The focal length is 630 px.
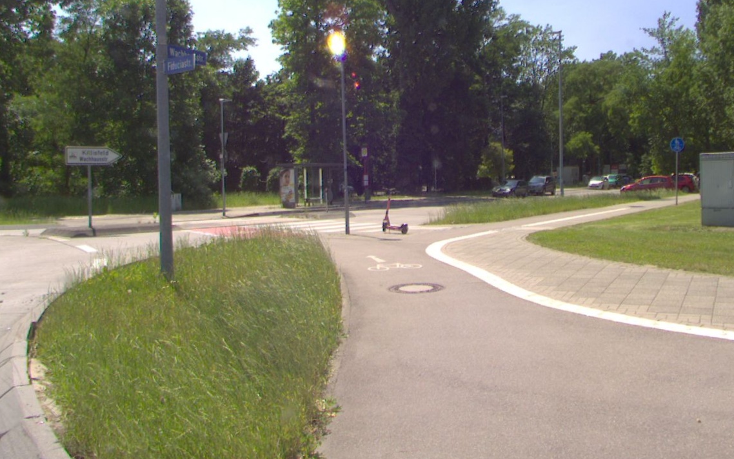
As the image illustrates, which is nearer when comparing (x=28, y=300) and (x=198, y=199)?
(x=28, y=300)

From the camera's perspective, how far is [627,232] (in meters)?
14.4

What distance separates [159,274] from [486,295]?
453 centimetres

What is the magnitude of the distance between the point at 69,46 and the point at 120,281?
36061 mm

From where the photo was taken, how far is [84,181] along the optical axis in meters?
39.5

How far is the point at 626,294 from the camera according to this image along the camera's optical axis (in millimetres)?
7414

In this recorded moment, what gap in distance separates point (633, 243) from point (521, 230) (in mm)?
4523

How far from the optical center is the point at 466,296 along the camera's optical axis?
777 centimetres

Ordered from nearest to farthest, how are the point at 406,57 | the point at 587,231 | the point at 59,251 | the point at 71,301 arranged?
the point at 71,301 → the point at 59,251 → the point at 587,231 → the point at 406,57

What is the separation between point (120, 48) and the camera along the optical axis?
116 feet

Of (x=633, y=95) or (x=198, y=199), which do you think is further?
(x=633, y=95)

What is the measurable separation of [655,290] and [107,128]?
35632mm

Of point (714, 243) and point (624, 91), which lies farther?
point (624, 91)

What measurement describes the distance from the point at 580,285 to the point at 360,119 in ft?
130

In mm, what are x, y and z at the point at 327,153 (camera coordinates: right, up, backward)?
(-2688, 5146, -44166)

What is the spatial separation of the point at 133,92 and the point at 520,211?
76.8ft

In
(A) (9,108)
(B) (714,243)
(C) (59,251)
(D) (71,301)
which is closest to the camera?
(D) (71,301)

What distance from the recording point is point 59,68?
39578mm

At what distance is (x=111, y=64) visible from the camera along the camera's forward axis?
34225 mm

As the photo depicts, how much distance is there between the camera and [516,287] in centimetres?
828

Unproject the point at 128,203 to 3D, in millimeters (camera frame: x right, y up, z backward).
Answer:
(-12006, 1270, -32273)

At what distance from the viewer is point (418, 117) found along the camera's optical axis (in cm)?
5112

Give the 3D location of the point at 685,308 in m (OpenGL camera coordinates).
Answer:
(3.34, -0.79, -6.61)
